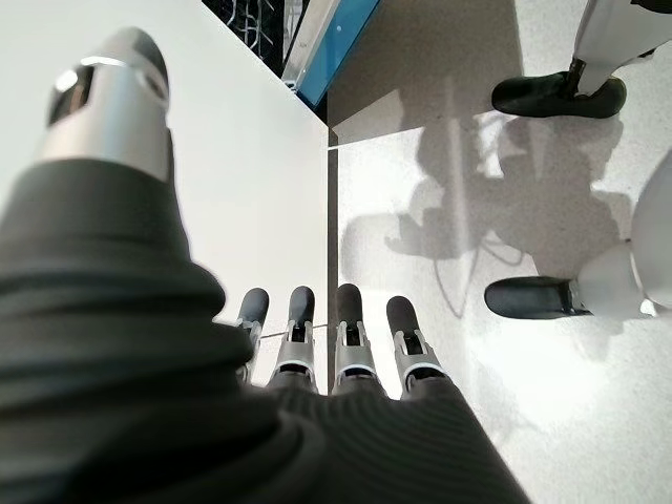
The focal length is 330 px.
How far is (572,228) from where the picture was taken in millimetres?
508

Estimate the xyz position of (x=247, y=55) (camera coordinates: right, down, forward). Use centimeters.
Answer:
(-9.1, -24.4, 45.1)

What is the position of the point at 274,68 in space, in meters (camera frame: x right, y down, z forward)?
(-0.066, -0.278, 0.553)

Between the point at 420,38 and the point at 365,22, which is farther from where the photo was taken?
the point at 420,38

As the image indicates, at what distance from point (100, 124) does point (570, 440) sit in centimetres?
63.1

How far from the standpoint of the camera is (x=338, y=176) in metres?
0.695

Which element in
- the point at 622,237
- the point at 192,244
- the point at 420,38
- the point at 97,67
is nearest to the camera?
the point at 97,67

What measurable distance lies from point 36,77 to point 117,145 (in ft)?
0.857

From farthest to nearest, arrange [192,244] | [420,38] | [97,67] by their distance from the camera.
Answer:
[420,38], [192,244], [97,67]

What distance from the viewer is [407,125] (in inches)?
25.51

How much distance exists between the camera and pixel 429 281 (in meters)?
0.575

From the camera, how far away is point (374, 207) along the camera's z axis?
25.50 inches

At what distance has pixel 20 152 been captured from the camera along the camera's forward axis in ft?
0.749

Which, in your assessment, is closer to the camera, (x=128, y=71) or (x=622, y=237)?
(x=128, y=71)

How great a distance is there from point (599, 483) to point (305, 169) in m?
0.592

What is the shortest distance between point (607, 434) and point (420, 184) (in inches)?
17.41

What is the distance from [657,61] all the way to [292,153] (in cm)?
56.1

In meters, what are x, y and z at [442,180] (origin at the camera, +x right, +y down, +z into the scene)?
(0.234, -0.100, 0.601)

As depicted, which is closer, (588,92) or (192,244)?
(192,244)

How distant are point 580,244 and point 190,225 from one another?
0.548 m

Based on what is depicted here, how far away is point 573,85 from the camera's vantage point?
1.588 feet

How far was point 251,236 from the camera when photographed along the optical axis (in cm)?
42.5

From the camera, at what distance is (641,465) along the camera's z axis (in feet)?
1.406
